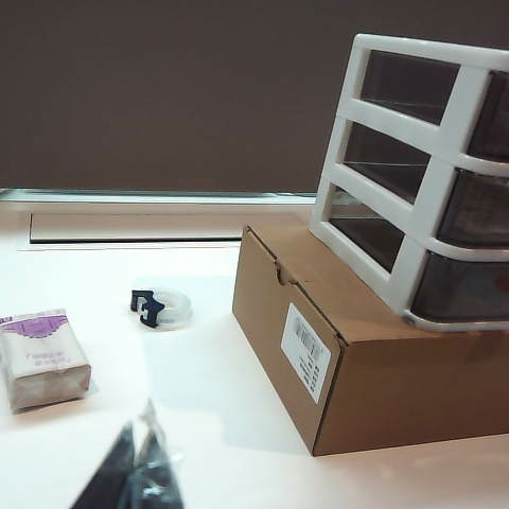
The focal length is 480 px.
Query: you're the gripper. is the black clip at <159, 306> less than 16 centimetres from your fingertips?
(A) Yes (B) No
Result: (B)
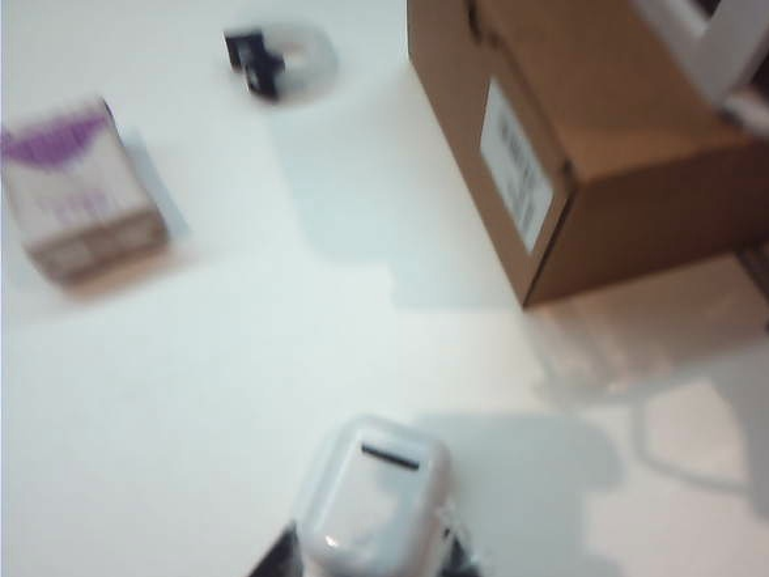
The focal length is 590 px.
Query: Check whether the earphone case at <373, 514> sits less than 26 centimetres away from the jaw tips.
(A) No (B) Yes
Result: (B)
